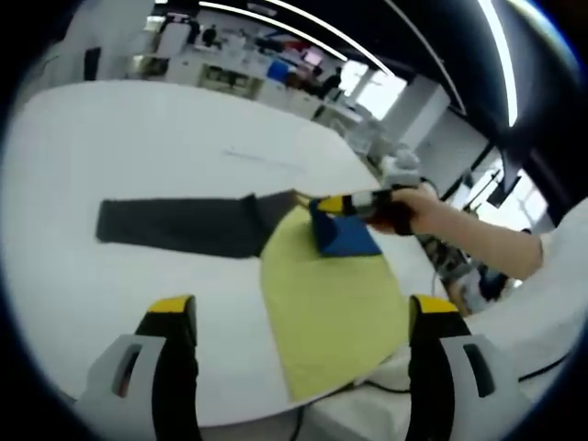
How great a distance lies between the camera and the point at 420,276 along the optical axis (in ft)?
1.797

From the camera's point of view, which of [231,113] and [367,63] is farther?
[367,63]

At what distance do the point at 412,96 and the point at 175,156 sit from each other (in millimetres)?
4698

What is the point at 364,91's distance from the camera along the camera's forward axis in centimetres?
561.4

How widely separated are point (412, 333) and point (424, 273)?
2.138 feet

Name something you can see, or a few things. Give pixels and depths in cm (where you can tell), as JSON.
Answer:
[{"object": "round white table", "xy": [138, 147]}, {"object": "soft yellow shirt", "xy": [331, 312], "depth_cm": 31.3}]

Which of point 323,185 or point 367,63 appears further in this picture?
point 367,63

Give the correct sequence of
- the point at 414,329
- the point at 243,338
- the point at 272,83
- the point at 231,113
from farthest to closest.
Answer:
the point at 272,83, the point at 231,113, the point at 243,338, the point at 414,329

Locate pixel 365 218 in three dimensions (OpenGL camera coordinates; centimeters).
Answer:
(11.1, -0.5, -32.8)

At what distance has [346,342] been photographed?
281mm

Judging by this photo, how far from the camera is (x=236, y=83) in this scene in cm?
353.7

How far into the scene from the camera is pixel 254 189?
0.438 metres

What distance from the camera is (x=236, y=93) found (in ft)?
10.440

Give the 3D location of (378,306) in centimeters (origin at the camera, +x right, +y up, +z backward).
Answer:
(16.8, -20.0, -37.2)

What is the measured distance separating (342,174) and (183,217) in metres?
0.622

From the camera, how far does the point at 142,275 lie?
19.6cm

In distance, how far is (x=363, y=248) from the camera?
483mm

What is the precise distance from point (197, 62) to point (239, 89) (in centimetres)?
233.7
